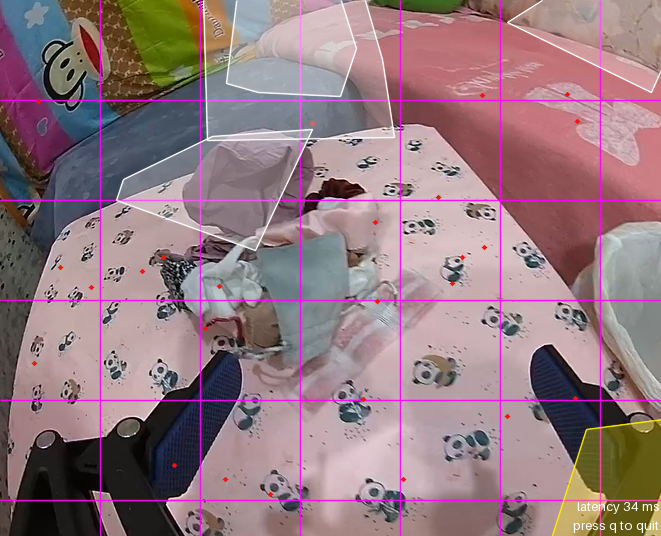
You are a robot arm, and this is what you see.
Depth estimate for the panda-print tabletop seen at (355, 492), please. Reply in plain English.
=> The camera is separated from the panda-print tabletop seen at (355, 492) by 21.6cm.
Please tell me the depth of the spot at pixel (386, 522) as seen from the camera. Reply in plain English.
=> The distance from the camera to the spot at pixel (386, 522) is 19.7cm.
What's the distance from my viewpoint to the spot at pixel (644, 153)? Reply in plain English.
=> Seen from the camera, the spot at pixel (644, 153) lies at a depth of 33.8cm.
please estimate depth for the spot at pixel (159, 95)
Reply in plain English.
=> The camera's distance to the spot at pixel (159, 95) comes out to 81.0cm.
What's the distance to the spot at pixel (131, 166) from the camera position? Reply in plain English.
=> The spot at pixel (131, 166) sits 56.6cm from the camera.
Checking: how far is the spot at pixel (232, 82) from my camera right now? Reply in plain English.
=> The spot at pixel (232, 82) has a depth from the camera of 80.1cm.
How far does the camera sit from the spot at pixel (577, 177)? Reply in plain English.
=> From where the picture was taken, the spot at pixel (577, 177) is about 37.2cm away.
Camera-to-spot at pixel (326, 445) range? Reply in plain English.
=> The spot at pixel (326, 445) has a depth from the camera of 24.1cm.
